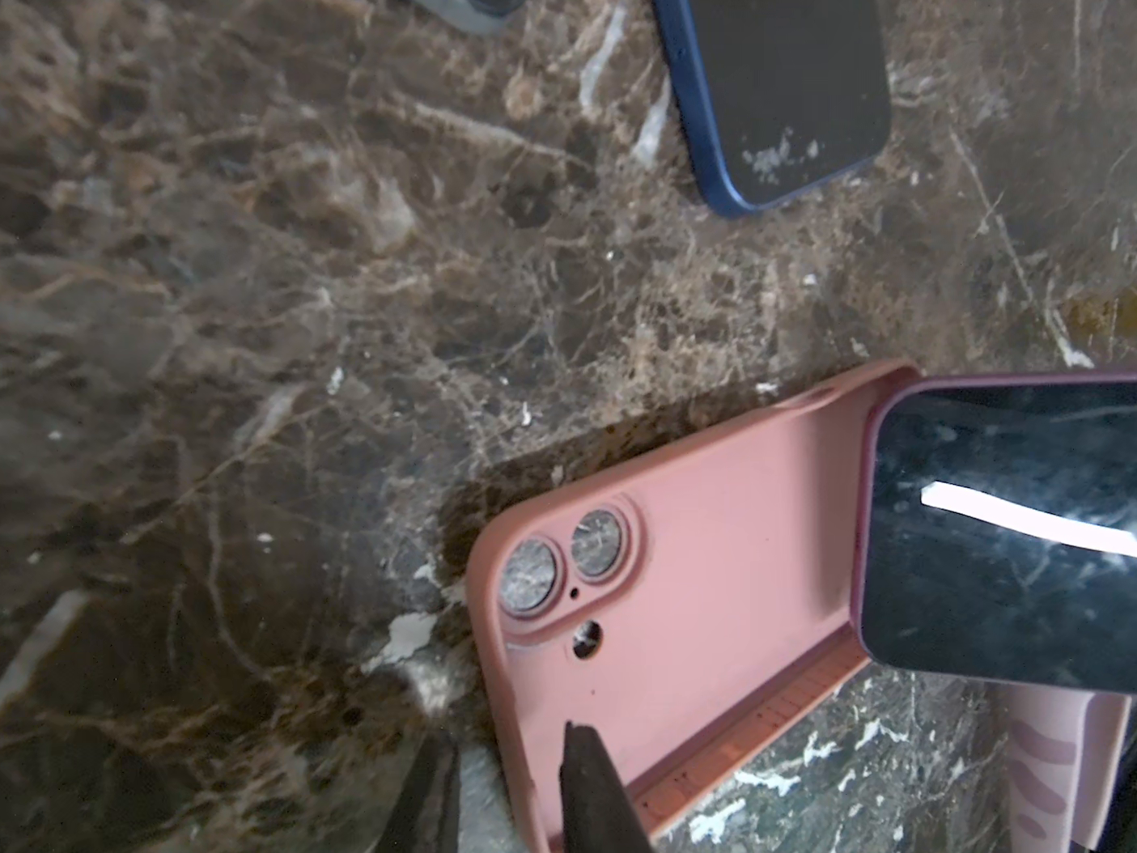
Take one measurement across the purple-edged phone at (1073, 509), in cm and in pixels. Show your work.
Actual size ≈ 7.2 cm
Endpoints: (1073, 374), (1073, 687)
Size in pixels = 687 − 374 = 313 px
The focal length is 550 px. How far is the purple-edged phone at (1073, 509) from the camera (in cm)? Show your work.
Distance from the camera = focal length × actual size ÷ size in pixels = 550 × 7.2 ÷ 313 = 12.7 cm
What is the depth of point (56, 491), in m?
0.074
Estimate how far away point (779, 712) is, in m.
0.138
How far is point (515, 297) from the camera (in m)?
0.105
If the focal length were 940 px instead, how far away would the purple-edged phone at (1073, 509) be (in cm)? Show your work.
Distance from the camera = focal length × actual size ÷ size in pixels = 940 × 7.2 ÷ 313 = 21.6 cm
